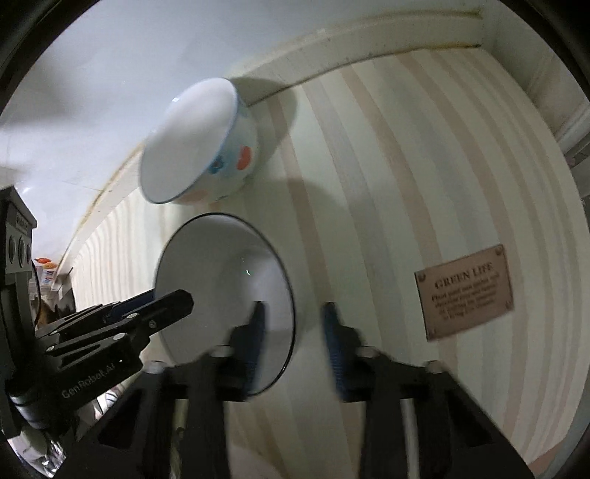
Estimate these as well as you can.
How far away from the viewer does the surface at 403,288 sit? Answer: ~0.13m
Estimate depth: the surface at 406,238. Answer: ~0.13m
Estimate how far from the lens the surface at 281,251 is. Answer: ~0.16m
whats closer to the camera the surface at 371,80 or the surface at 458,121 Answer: The surface at 458,121
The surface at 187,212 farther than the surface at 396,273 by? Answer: ~0.07m
